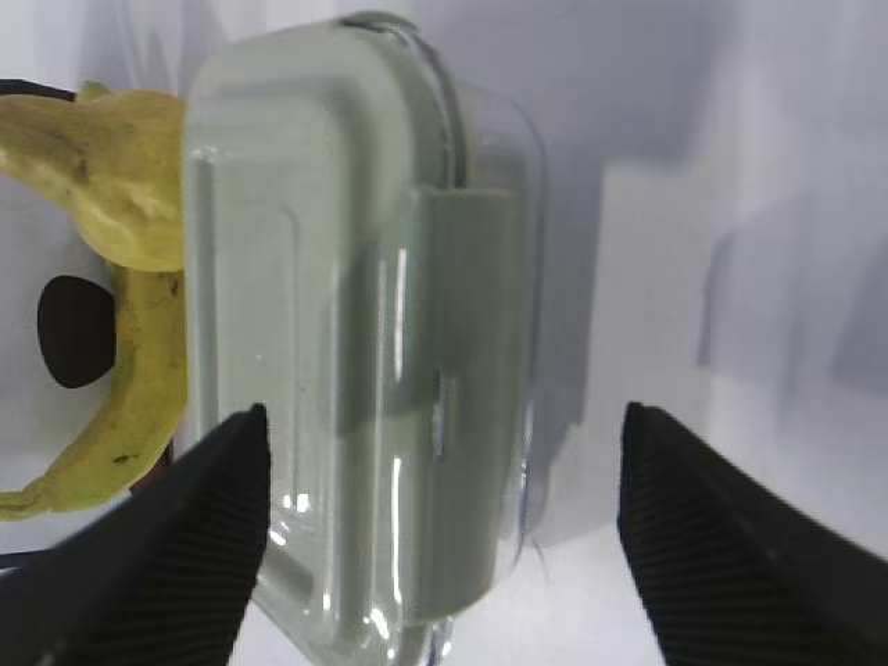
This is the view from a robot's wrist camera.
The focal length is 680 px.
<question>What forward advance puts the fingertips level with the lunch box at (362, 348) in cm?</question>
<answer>1.7 centimetres.</answer>
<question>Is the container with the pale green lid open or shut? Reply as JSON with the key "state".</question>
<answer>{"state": "shut"}</answer>
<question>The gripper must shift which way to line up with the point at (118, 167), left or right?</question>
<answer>Left.</answer>
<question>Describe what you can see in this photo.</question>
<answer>A clear container with a pale green lid sits on a whitish surface, between two dark gripper fingers at the bottom of the view. To its left are a banana and another yellow item, partly hidden by the container, along with a dark oval shape. Soft shadows fall across the empty surface on the right.</answer>
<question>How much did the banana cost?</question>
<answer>The photo can't show what the banana cost.</answer>
